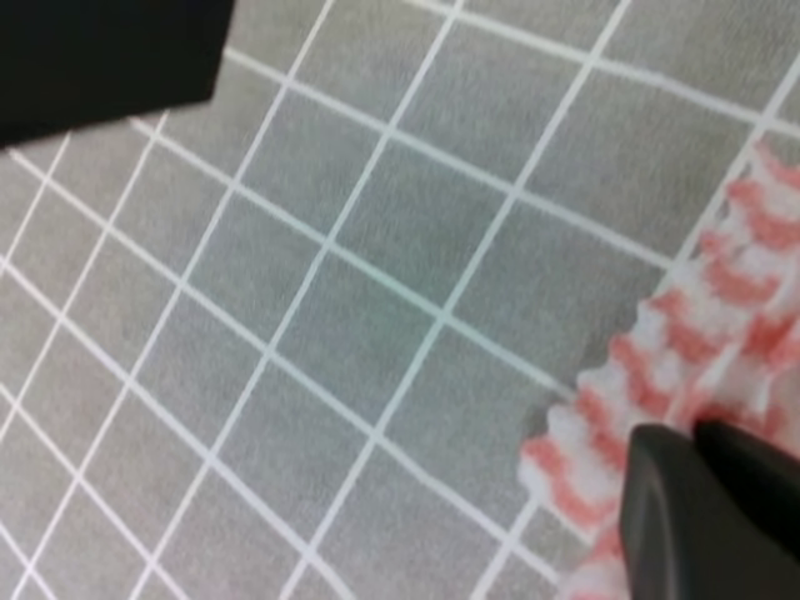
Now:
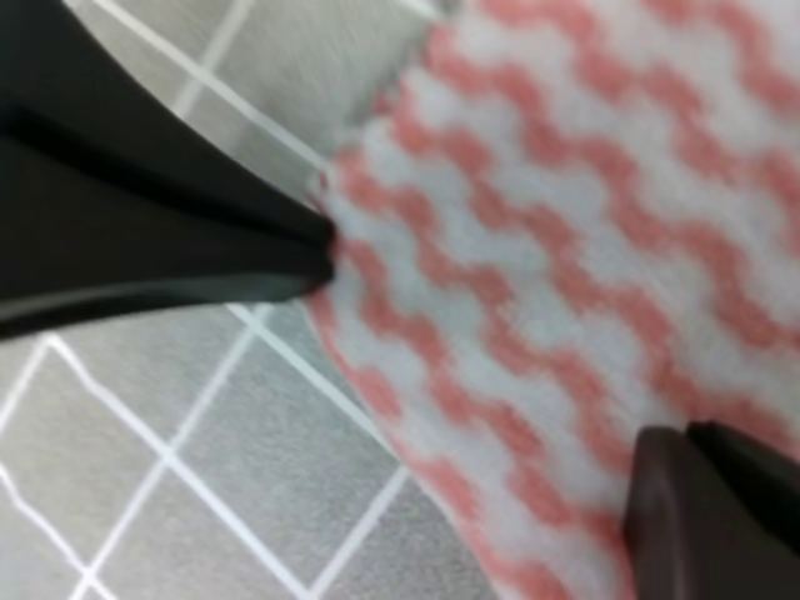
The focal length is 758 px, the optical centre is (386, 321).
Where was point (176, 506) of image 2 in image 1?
out of view
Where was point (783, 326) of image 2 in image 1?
out of view
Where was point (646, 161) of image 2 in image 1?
out of view
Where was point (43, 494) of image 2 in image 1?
out of view
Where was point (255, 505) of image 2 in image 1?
out of view
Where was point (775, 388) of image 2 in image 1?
out of view
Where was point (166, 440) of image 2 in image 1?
out of view
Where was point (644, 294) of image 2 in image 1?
out of view
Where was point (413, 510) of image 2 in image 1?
out of view
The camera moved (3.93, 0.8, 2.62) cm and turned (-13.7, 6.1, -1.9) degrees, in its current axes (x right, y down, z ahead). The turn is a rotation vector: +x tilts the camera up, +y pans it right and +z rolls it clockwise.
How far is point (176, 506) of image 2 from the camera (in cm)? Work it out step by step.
Match in image 1: out of view, so can't triangulate
Depth by eye ≈ 18.1 cm
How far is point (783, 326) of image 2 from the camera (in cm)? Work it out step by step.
Match in image 1: out of view, so can't triangulate
Depth by eye ≈ 12.9 cm
